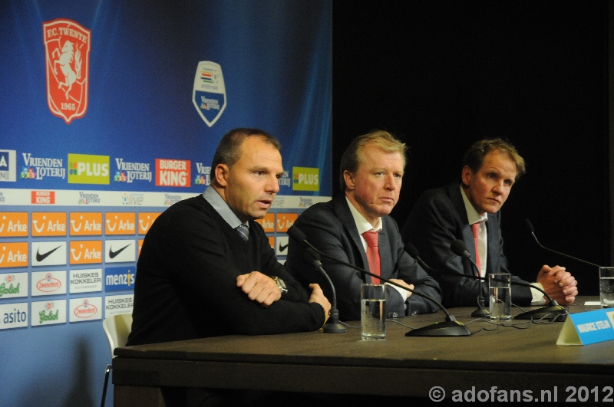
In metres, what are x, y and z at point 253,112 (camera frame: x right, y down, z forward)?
(-0.34, -0.58, 4.89)

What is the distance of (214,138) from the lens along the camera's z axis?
15.1 feet

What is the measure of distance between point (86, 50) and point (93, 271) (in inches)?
43.9

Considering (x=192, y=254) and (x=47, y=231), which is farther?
(x=47, y=231)

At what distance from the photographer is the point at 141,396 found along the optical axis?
2.08 metres

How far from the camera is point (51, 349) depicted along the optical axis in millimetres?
3672

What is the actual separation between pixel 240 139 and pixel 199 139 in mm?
1645

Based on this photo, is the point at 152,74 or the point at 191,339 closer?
the point at 191,339

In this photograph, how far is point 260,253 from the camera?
118 inches

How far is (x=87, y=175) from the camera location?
384cm

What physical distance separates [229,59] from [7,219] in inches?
71.8

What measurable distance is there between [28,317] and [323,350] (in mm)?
2035

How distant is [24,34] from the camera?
362 centimetres

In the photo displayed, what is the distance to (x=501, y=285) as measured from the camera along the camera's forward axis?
2.83m

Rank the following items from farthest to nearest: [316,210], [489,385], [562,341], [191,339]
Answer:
[316,210] > [191,339] > [562,341] > [489,385]

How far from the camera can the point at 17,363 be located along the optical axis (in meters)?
3.53

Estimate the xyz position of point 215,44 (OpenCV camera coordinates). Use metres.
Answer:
(-0.56, -0.96, 4.66)

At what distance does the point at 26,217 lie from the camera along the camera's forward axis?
357cm

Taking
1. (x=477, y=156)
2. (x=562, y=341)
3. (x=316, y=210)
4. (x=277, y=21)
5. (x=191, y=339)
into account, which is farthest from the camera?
(x=277, y=21)

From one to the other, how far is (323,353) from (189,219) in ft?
2.77

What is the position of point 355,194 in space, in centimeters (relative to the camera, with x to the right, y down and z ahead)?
(22, -4, 353)

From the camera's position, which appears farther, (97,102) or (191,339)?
(97,102)

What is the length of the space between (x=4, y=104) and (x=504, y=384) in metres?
2.69
